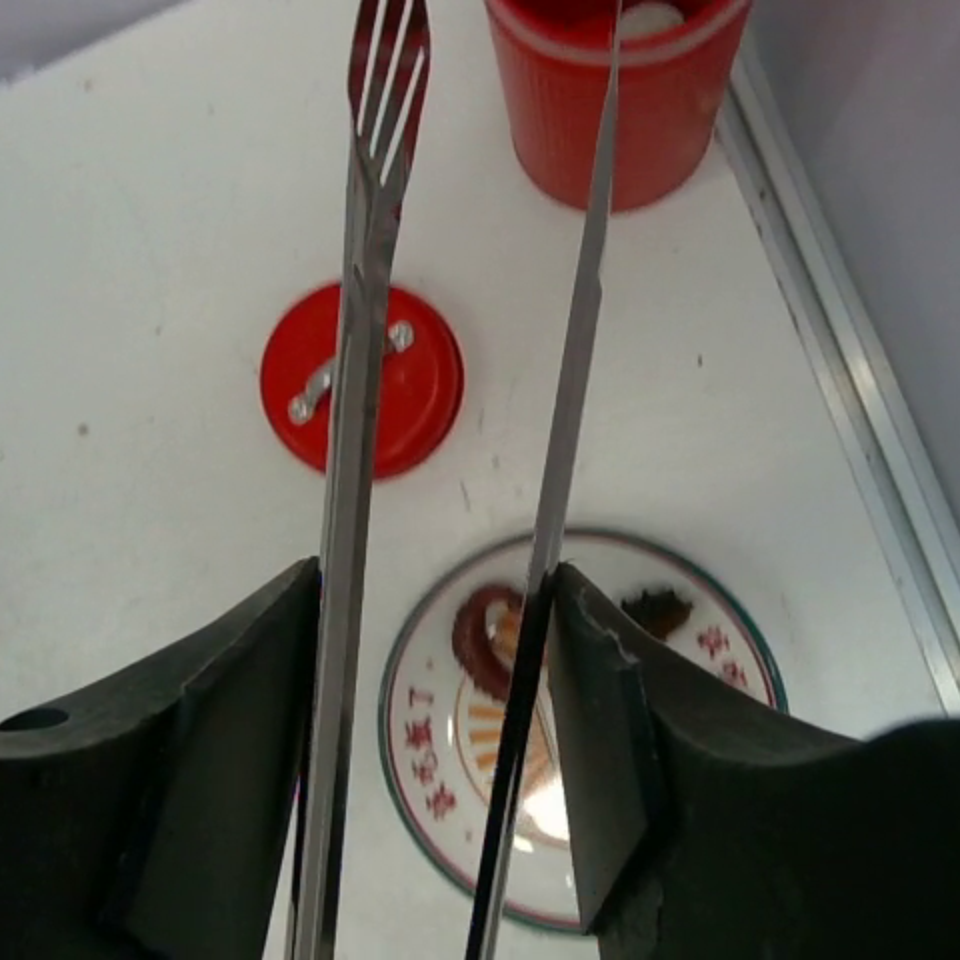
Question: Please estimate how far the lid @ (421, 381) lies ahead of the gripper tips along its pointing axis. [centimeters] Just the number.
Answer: 21.7

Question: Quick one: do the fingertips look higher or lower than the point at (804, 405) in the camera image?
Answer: lower

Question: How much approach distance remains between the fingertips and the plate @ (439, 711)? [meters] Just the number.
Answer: 0.088

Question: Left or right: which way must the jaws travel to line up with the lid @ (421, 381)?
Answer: left

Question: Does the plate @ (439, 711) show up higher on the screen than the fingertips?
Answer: no

